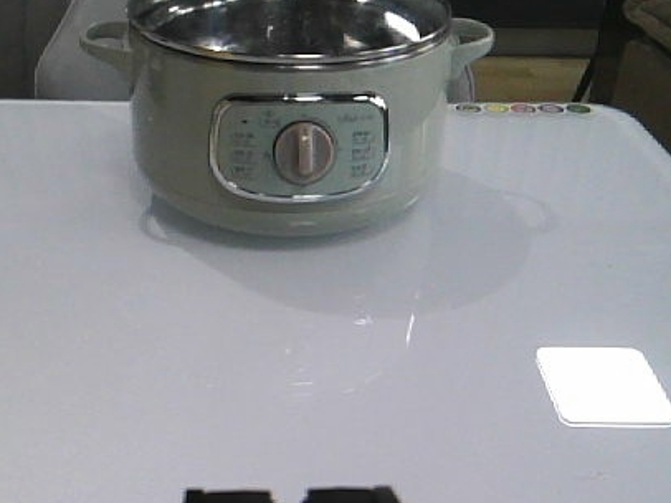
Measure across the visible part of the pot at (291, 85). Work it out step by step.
Actual size ≈ 27.1 cm
Opposite edges: (83, 38), (438, 139)
Apparent size = √((438 − 83)² + (139 − 38)²) = 369 px
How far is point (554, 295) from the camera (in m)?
0.560
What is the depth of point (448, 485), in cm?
41.1
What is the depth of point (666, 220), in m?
0.650
